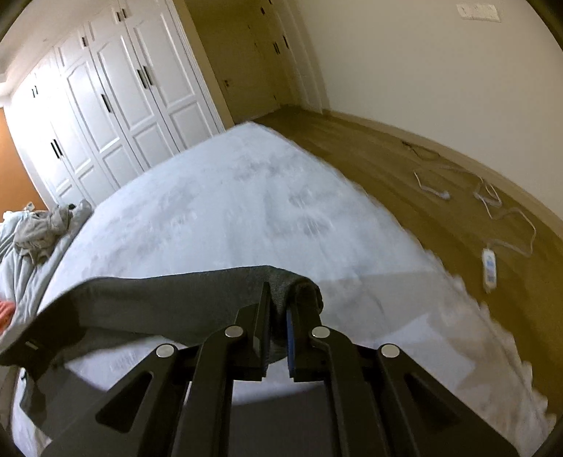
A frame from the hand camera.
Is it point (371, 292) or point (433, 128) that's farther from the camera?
Point (433, 128) is farther.
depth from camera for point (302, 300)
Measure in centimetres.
10.6 cm.
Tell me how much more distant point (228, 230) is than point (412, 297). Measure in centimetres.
It's 21.6 cm deeper.
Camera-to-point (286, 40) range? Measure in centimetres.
Depth: 239.1 cm.
